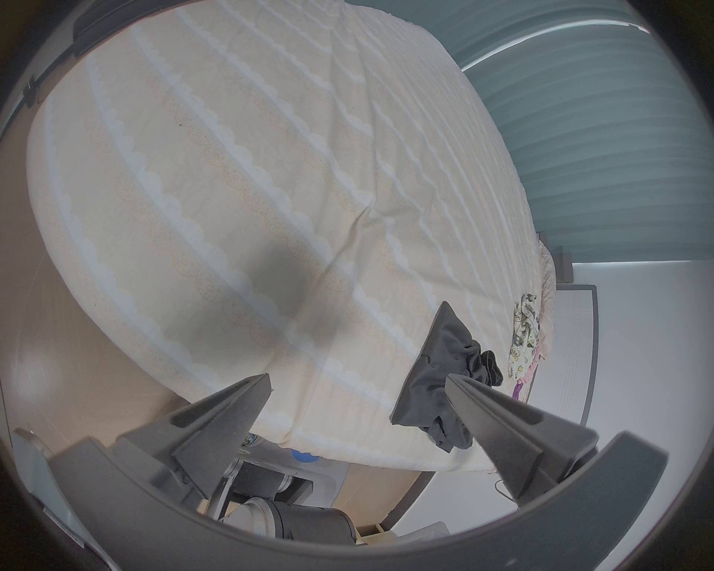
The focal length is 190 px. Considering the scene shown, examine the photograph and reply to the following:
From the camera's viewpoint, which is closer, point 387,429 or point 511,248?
point 387,429

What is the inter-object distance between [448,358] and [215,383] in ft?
0.983

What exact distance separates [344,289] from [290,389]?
109 millimetres

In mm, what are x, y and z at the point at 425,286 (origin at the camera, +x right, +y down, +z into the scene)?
(100, 2, 267)

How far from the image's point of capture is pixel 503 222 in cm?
51.4

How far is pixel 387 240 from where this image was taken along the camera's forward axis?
0.225 meters

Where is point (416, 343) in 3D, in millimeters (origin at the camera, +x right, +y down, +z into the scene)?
(85, 82, 260)

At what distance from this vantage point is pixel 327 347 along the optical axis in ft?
0.600

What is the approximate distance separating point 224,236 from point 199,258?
1.04 inches

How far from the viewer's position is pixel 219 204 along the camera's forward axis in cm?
13.2

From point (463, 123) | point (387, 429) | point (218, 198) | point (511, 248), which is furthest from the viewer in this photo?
point (511, 248)

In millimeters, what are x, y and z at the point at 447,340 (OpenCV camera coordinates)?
(143, 86, 277)

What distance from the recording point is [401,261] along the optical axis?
23.9 centimetres

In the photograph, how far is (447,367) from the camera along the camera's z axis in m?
0.270

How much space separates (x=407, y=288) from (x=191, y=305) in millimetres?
231

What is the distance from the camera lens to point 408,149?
260 millimetres

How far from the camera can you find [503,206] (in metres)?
0.534

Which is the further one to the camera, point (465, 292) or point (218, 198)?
point (465, 292)

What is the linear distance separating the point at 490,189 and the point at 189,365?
2.393 feet

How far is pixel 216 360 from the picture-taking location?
0.130 meters

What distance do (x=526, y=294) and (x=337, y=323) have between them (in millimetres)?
845

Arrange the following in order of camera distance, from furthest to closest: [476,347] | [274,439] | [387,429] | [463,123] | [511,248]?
1. [511,248]
2. [463,123]
3. [476,347]
4. [387,429]
5. [274,439]

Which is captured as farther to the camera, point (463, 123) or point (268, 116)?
point (463, 123)
